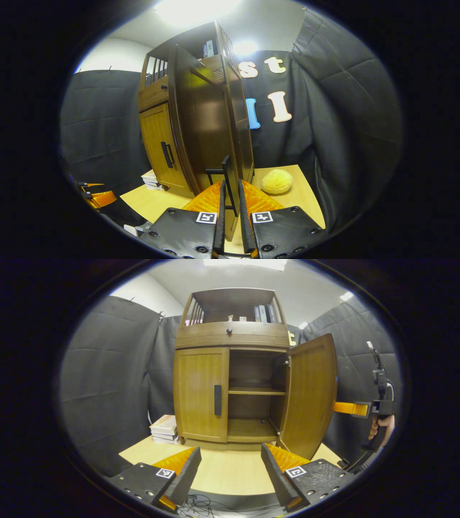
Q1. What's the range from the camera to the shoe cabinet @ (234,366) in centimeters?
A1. Close to 87.6 centimetres.

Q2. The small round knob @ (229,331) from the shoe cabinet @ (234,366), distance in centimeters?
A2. Best guess: 40.4 centimetres.

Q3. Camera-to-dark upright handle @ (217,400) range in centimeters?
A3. Its depth is about 52.0 centimetres.

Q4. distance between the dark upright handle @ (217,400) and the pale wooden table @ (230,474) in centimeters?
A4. ~42.6 centimetres

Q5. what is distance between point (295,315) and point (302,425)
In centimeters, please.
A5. Roughly 148.3 centimetres in a straight line.

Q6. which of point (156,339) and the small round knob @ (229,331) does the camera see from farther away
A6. It's point (156,339).

